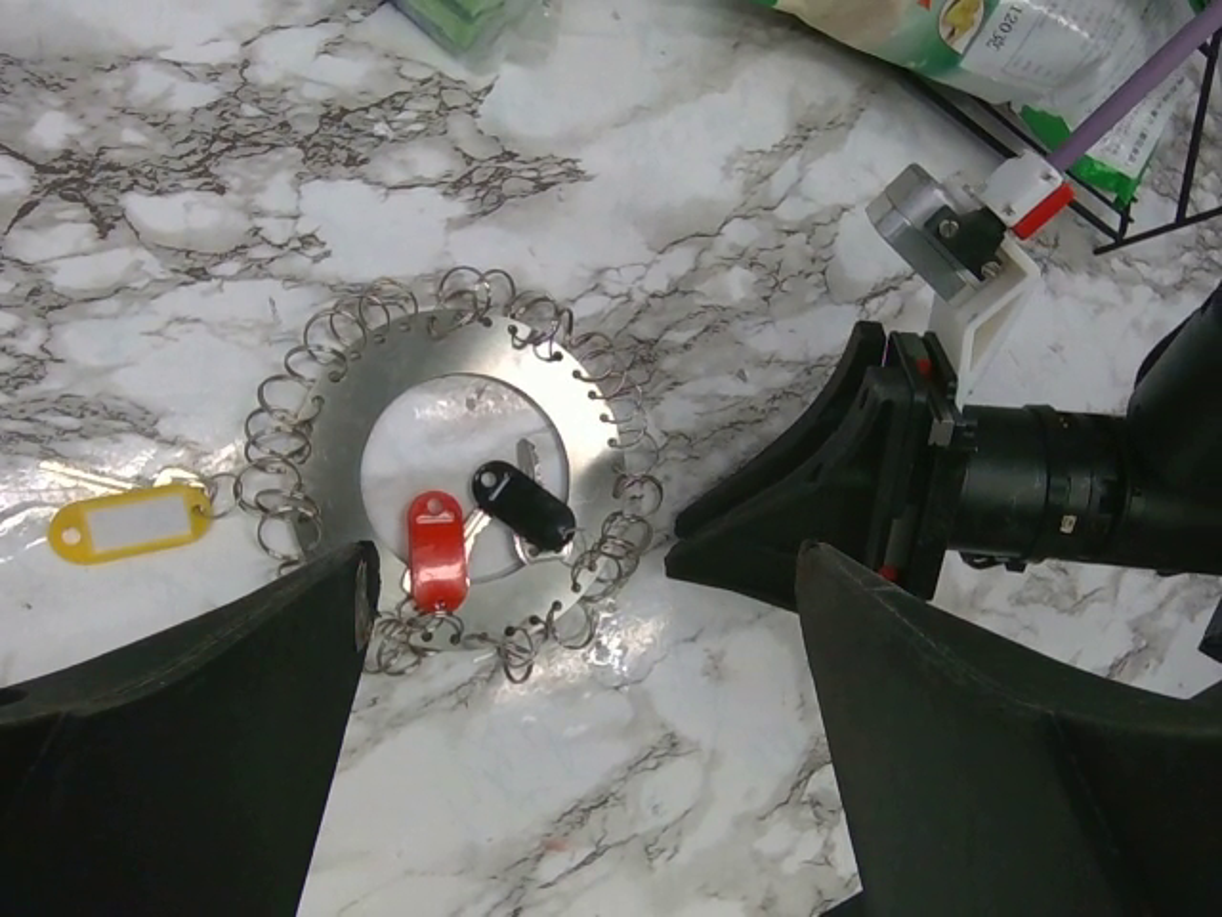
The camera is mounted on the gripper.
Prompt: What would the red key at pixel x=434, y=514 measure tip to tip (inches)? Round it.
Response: The overall length of the red key at pixel x=434, y=514 works out to 2 inches.

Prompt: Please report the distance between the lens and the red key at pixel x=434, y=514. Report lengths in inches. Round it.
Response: The distance between the lens and the red key at pixel x=434, y=514 is 12 inches.

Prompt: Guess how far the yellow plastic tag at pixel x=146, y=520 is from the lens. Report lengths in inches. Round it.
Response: From where the picture was taken, the yellow plastic tag at pixel x=146, y=520 is about 10 inches away.

